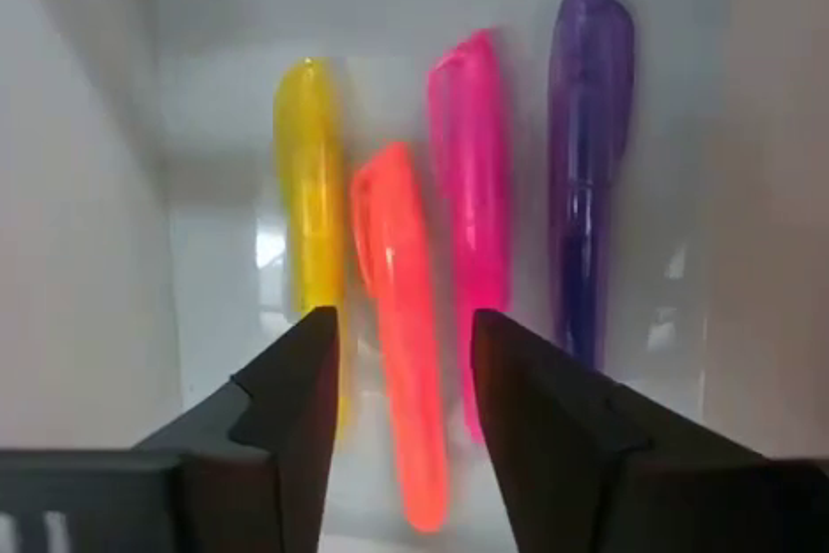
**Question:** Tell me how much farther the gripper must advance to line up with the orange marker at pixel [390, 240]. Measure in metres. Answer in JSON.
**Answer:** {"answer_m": 0.021}

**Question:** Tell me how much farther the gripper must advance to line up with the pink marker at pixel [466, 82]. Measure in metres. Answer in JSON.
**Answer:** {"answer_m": 0.024}

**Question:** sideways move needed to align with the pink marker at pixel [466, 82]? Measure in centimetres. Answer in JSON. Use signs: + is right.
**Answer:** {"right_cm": 1.1}

